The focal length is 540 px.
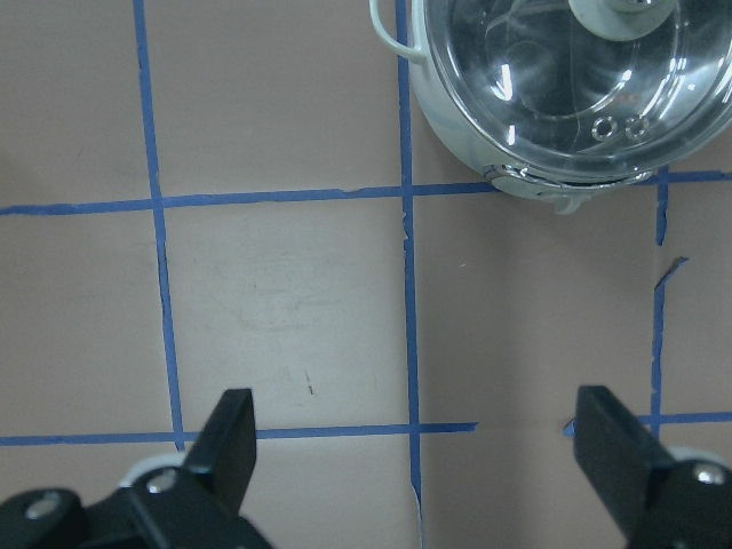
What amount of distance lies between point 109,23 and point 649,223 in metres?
0.535

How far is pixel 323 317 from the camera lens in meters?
0.523

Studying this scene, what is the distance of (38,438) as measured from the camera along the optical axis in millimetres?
546

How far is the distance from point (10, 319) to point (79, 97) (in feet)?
0.751

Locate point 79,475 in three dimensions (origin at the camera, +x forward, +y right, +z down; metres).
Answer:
(0.551, -0.306, 0.210)

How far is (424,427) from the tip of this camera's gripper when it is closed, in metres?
0.397

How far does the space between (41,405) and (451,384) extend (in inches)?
16.31

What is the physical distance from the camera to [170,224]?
20.20 inches

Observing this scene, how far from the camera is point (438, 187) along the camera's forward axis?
0.504 meters

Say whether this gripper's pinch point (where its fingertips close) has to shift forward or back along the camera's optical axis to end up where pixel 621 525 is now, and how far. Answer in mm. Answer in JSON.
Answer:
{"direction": "back", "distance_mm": 40}

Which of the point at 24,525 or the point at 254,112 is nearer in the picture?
the point at 24,525

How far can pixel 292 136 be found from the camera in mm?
500

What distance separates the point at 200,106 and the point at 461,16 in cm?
25.0

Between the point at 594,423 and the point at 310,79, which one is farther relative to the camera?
the point at 310,79

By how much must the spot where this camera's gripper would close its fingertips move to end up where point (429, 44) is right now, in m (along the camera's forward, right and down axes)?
(0.201, 0.025, -0.192)

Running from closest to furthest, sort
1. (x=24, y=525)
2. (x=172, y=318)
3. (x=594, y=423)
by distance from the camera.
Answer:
(x=24, y=525) < (x=594, y=423) < (x=172, y=318)

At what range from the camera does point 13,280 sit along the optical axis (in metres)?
0.523

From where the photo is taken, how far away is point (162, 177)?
507 mm

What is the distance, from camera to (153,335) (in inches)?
20.81

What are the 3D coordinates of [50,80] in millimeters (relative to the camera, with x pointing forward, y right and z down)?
(497, -303, -179)

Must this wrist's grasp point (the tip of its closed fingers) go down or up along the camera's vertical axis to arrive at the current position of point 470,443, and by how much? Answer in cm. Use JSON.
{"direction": "down", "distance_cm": 13.3}

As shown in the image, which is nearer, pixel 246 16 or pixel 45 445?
pixel 246 16

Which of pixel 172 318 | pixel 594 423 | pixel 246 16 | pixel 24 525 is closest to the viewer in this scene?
pixel 24 525

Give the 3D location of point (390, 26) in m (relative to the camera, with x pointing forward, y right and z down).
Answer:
(0.486, 0.014, -0.224)

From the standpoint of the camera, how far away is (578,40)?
435 millimetres

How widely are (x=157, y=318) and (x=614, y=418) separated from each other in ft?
1.593

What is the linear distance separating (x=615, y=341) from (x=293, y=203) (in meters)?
0.340
